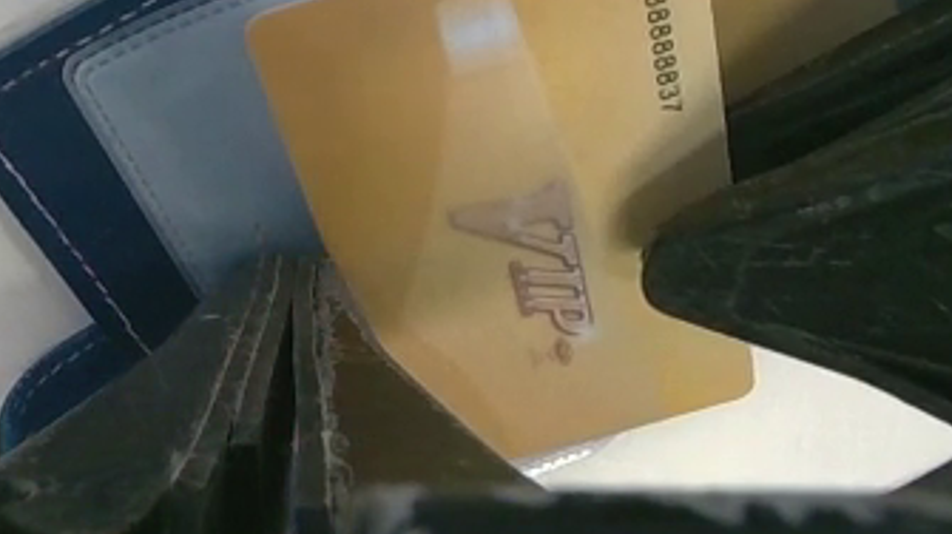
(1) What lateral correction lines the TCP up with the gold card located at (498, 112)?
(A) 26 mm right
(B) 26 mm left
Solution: A
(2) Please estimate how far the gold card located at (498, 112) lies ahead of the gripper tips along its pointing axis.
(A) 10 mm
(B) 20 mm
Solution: A
